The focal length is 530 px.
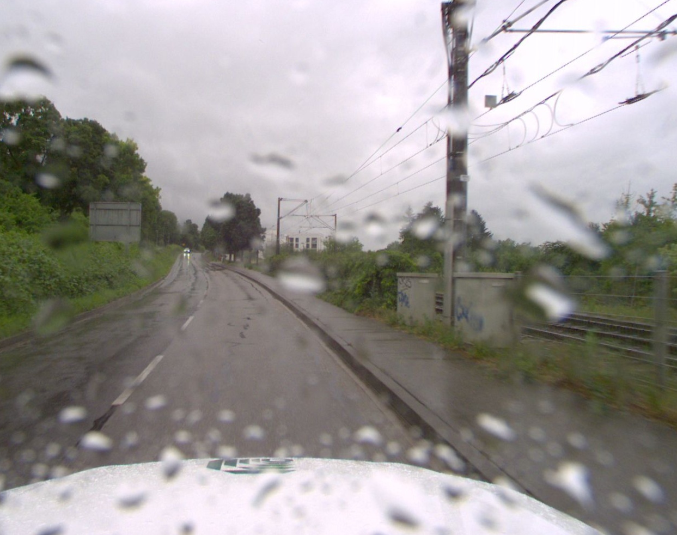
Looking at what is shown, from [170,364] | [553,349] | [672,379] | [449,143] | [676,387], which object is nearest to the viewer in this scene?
[676,387]

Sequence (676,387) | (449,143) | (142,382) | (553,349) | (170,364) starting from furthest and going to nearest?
(449,143)
(170,364)
(553,349)
(142,382)
(676,387)

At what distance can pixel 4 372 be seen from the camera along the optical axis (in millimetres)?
9281

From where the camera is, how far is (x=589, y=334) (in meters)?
5.89

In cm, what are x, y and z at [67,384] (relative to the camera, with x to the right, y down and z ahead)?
(-349, 148, 627)

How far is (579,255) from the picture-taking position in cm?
5449

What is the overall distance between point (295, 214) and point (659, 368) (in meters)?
44.6

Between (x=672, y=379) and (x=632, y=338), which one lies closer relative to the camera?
(x=672, y=379)

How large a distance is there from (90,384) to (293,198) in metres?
42.8

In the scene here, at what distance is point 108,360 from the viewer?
7.81m

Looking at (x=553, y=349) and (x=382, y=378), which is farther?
(x=553, y=349)

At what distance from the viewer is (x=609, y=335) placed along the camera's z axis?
6.25m

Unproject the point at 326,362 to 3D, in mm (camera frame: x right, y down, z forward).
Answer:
(-262, 1393, 8045)

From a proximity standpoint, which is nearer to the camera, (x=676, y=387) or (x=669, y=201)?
(x=676, y=387)

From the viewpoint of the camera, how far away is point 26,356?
33.8 feet

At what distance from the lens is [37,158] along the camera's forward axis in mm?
41304

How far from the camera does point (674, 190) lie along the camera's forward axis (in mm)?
37440

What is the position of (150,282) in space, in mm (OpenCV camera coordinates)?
(-10560, 817, 27876)

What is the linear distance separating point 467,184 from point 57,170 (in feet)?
135

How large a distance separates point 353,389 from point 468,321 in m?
2.76

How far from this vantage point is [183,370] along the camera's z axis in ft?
23.6

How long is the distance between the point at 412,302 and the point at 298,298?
7629 mm

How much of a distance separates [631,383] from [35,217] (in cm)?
3436
